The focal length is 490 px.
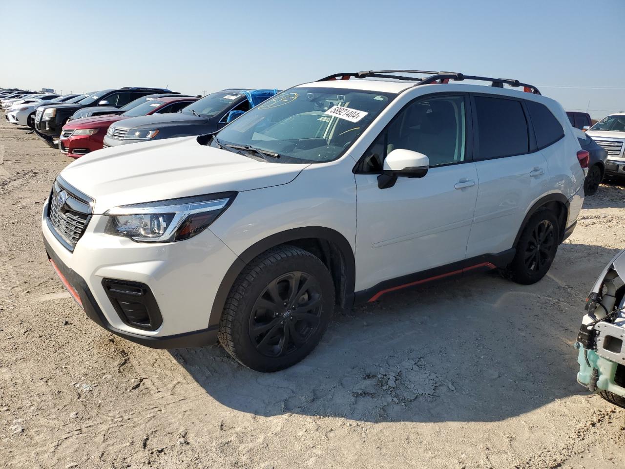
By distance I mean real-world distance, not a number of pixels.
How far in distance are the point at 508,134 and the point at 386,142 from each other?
1.48 metres

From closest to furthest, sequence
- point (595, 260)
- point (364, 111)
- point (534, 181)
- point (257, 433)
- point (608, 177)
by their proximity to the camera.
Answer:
1. point (257, 433)
2. point (364, 111)
3. point (534, 181)
4. point (595, 260)
5. point (608, 177)

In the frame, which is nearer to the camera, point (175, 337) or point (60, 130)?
point (175, 337)

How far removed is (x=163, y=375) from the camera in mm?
3125

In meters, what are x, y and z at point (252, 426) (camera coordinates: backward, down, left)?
(-2.73, 1.06, 0.33)

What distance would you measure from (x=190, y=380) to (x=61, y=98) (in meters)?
23.7

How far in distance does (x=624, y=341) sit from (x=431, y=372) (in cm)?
124

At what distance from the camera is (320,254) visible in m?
3.38

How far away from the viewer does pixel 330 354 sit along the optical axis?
3473 mm

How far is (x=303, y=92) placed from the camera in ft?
13.8

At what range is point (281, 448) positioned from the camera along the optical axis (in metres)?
2.58

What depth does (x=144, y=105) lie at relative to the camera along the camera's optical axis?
10984 millimetres

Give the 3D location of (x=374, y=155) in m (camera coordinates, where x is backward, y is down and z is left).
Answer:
(-3.36, -0.54, -0.42)

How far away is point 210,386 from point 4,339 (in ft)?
5.01

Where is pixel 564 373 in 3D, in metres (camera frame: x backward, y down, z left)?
(-3.47, 0.98, -1.77)

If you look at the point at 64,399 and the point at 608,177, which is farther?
the point at 608,177

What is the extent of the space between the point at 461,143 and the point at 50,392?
333 cm

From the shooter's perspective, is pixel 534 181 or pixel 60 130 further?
pixel 60 130

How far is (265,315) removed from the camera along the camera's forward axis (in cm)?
306

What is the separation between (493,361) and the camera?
3.56 m

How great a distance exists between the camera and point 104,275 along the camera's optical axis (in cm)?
262

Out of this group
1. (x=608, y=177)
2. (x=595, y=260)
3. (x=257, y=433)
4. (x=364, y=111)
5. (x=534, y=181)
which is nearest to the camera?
(x=257, y=433)

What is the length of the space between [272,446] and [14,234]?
4.46 meters
